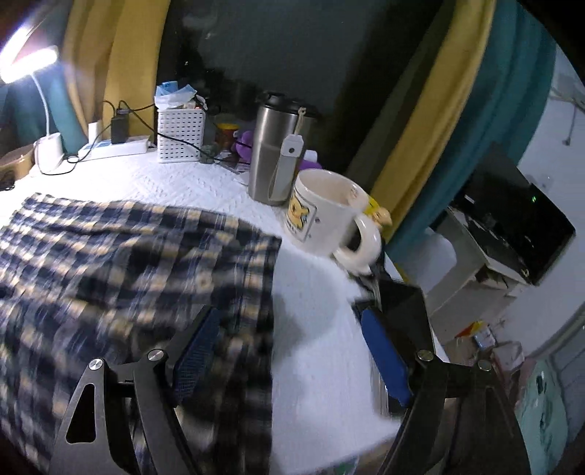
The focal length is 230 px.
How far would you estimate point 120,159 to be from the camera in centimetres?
36.6

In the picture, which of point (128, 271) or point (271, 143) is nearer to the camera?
point (128, 271)

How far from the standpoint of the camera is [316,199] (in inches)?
9.84

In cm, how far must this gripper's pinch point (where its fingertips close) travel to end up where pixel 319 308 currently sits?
11.3

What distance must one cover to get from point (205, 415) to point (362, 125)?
27.60 inches

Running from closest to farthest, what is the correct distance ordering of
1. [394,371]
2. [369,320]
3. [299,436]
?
[394,371], [369,320], [299,436]

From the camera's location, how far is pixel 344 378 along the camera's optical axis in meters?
0.180

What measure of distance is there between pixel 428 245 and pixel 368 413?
76.8cm

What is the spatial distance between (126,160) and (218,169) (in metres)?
0.224

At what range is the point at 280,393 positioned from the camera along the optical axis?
159mm

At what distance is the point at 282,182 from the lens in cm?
30.7

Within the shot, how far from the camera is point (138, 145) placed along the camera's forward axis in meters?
0.388

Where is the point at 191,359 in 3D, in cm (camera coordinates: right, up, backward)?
(-3.8, -4.2, -7.3)

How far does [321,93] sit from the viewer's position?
0.483 m

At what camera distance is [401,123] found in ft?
1.591

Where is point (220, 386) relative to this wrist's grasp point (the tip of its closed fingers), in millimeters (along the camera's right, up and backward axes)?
(-51, -61, -4)

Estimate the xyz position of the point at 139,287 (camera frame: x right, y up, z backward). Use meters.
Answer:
(-0.139, -0.036, -0.171)

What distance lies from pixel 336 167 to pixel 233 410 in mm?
681

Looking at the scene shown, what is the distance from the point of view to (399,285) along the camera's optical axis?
10.08 inches

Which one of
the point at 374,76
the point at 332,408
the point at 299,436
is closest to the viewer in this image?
the point at 299,436

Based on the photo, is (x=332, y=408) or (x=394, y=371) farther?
(x=332, y=408)

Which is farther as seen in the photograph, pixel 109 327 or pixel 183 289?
pixel 183 289

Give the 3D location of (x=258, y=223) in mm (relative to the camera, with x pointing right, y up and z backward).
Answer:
(-45, 36, -315)

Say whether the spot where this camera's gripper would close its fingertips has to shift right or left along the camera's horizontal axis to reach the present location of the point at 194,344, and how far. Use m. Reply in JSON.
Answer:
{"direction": "left", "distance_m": 0.039}

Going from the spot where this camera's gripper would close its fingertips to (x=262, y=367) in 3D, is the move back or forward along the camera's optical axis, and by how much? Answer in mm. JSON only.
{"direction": "forward", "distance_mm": 31}

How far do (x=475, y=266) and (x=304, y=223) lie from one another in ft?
2.580

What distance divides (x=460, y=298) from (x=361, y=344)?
1232mm
